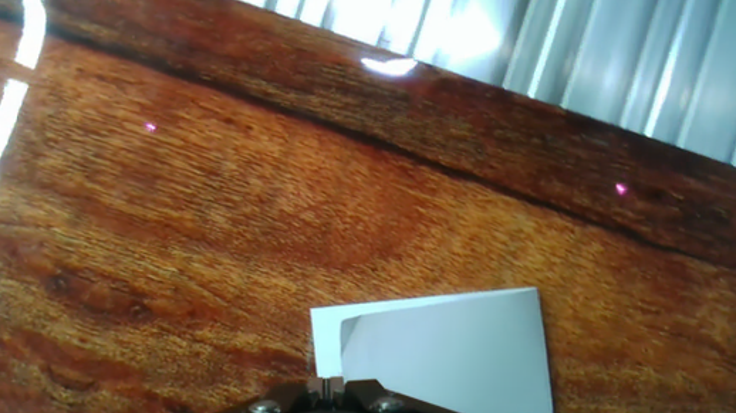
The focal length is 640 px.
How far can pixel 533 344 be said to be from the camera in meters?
0.423

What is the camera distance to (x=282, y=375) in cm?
42.3

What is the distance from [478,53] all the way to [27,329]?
0.354 metres

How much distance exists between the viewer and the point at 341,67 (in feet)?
1.407

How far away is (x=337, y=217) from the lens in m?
0.427

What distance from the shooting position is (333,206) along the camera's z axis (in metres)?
0.427

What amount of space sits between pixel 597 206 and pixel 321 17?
22.1 centimetres

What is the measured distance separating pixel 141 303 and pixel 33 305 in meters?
0.073

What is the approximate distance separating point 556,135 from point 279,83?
0.187 metres

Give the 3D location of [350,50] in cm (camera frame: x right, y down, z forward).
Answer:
(-1.2, -10.4, 42.9)

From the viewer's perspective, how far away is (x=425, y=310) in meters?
0.425

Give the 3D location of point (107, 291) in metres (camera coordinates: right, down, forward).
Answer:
(-0.175, 0.057, 0.423)

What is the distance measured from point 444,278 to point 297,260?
98 mm

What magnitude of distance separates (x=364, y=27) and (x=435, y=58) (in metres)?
0.052

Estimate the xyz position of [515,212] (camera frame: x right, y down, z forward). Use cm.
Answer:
(9.7, 0.4, 42.8)

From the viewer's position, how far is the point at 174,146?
42.6 centimetres

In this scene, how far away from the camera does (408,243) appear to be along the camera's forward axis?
1.400ft

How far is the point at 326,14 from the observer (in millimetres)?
430
